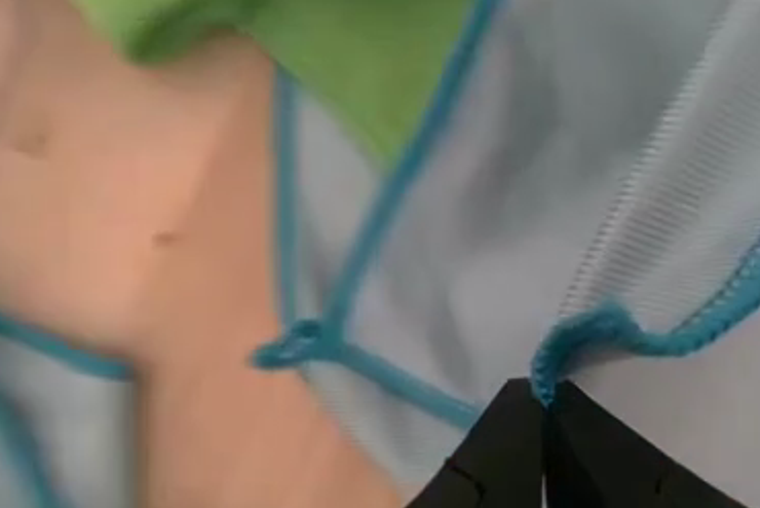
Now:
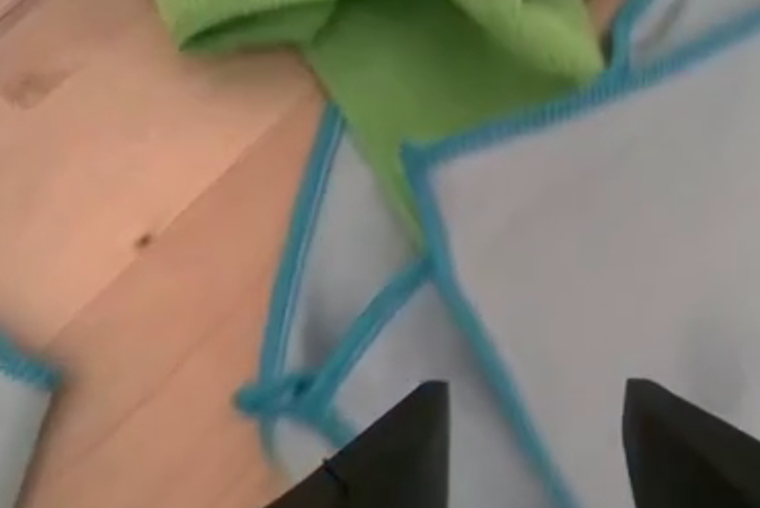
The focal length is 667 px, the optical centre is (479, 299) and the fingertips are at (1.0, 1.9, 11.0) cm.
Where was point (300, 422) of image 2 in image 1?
[326, 359]
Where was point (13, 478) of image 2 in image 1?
[127, 454]
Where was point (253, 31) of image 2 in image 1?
[185, 24]
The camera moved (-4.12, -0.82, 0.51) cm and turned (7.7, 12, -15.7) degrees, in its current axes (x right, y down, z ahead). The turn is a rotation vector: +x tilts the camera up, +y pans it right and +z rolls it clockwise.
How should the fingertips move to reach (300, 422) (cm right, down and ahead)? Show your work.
Match in image 1: (326, 359)
Lens distortion: small
Corrected for the turn = (326, 359) rotated by (-7.7, -12, 15.7) degrees = (141, 390)
Shift in x = 141 - 300 = -159 px
Pixels from centre = 141 - 479 = -338 px
Depth = (focal length · move right - pixels from centre · move ahead) / shift = (667 · (-4.12) - (-338) · 0.51) / (-159) = (-2748.04 - (-172.38)) / (-159) = -2575.66 / (-159) = 16.2 cm
Right of the camera = (x - centre x) · depth / focal length = (300 - 479) · 16.2 / 667 = -4.3 cm
Down from the camera = (y - centre y) · depth / focal length = (422 - 299) · 16.2 / 667 = 3.0 cm
From the fingertips = (right, down, depth) - fingertips = (-4.3, 3.0, 16.2) - (1.0, 1.9, 11.0) = (-5.3, 1.1, 5.2) cm
Between the fingers? no
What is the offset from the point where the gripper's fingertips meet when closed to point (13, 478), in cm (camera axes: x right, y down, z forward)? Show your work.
Match in image 1: (127, 454)
Lens distortion: small
Corrected for the turn = (127, 454) rotated by (-7.7, -12, 15.7) degrees = (-144, 440)
Shift in x = -144 - 13 = -157 px
Pixels from centre = -144 - 479 = -623 px
Depth = (focal length · move right - pixels from centre · move ahead) / shift = (667 · (-4.12) - (-623) · 0.51) / (-157) = (-2748.04 - (-317.73)) / (-157) = -2430.31 / (-157) = 15.5 cm
Right of the camera ≈ -11.0 cm
Down from the camera ≈ 4.2 cm
From the fingertips = (right, down, depth) - fingertips = (-11.0, 4.2, 15.5) - (1.0, 1.9, 11.0) = (-12.0, 2.3, 4.5) cm
Between the fingers? no
